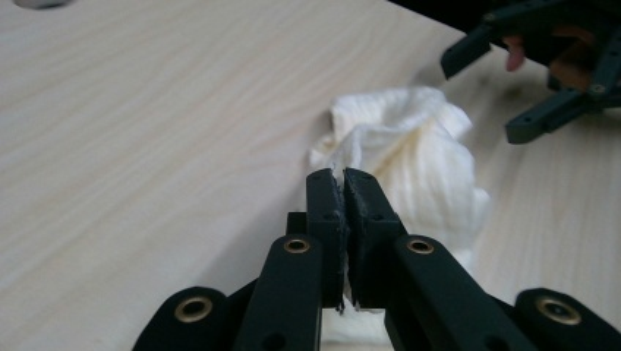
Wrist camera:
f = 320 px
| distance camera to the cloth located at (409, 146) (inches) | 7 |
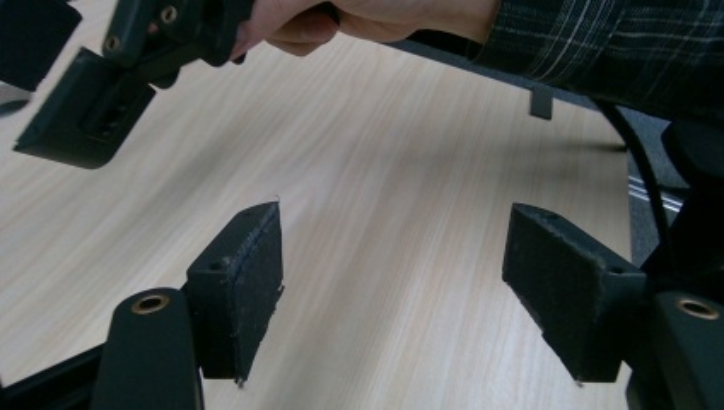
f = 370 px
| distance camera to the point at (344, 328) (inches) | 9 |
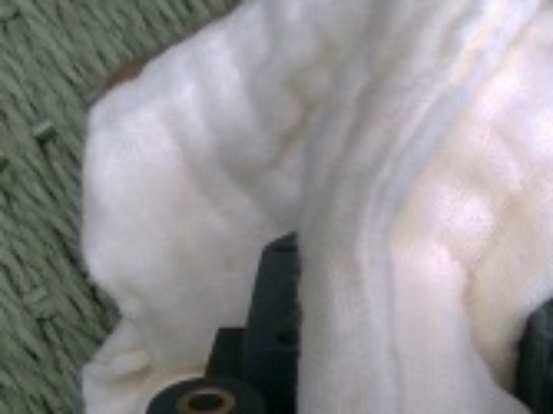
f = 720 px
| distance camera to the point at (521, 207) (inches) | 3 |
